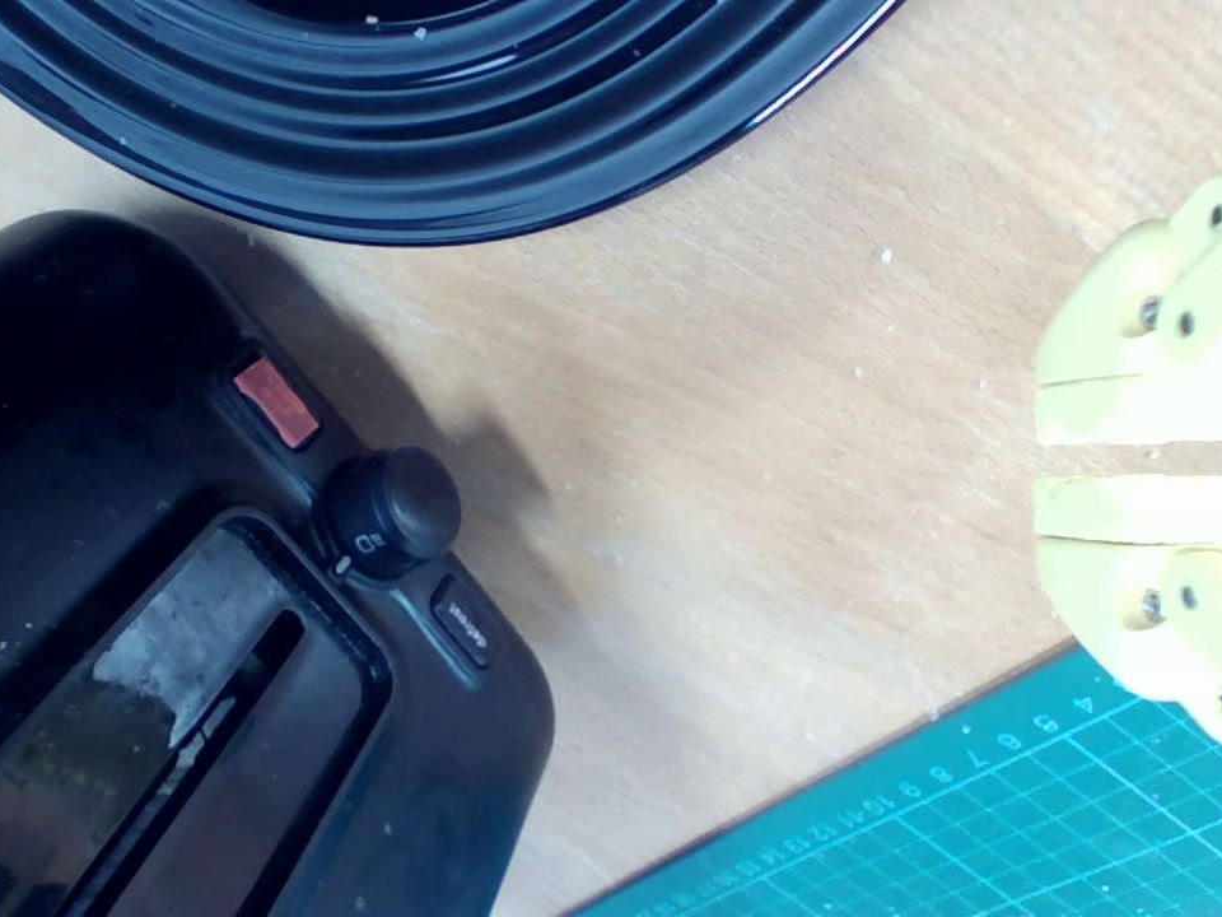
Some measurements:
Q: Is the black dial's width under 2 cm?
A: no
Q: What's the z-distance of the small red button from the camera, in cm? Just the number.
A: 24.4
